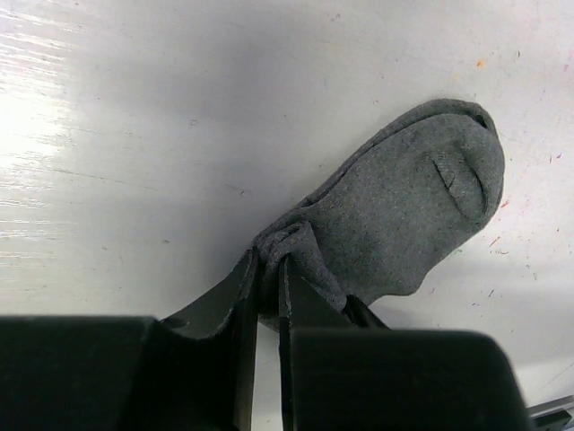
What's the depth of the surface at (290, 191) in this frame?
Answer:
0.149 meters.
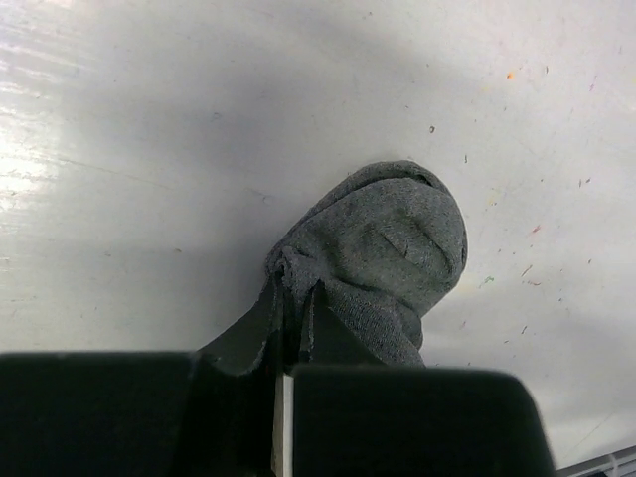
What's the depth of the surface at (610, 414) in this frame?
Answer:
0.397 meters.
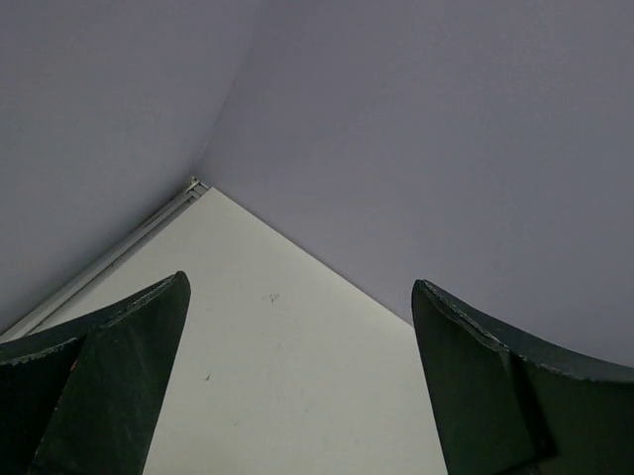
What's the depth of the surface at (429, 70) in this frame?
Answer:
0.619 meters.
